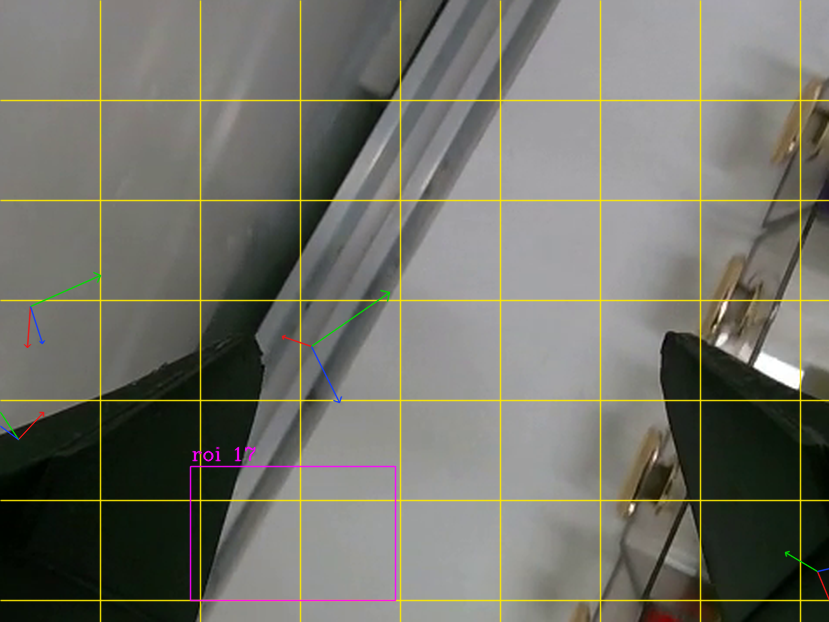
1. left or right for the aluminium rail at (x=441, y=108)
left
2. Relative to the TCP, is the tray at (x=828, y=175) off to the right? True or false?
true
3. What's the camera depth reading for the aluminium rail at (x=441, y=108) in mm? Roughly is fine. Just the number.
352
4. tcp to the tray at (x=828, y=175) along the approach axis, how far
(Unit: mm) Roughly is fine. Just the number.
108
